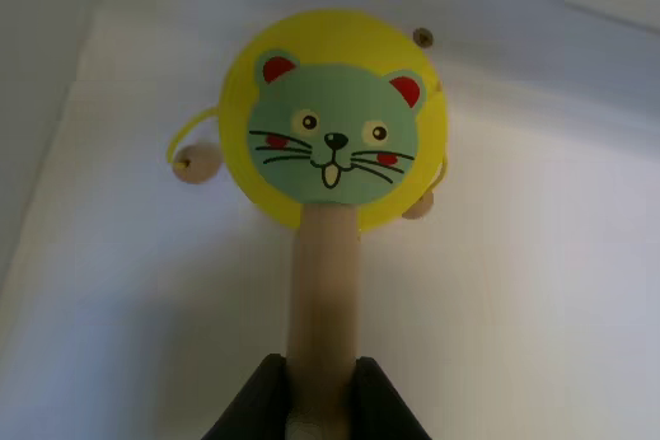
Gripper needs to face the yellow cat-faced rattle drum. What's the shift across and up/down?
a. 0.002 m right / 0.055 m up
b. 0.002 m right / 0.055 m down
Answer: a. 0.002 m right / 0.055 m up
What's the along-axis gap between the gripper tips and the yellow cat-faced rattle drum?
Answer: 0.020 m
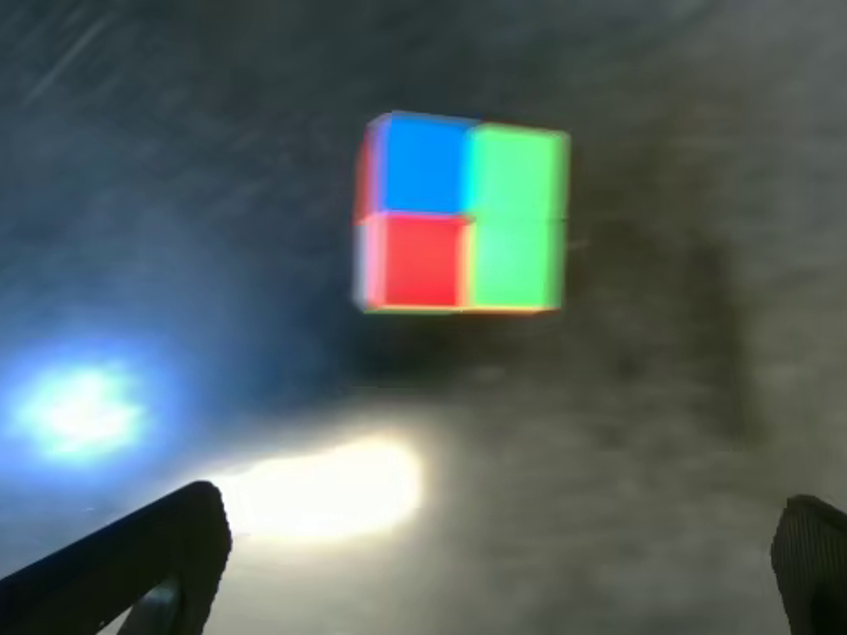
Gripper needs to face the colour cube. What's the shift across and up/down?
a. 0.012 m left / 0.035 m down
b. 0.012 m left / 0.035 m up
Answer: b. 0.012 m left / 0.035 m up
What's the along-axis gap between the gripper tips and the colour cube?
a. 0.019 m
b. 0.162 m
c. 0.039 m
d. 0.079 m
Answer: d. 0.079 m
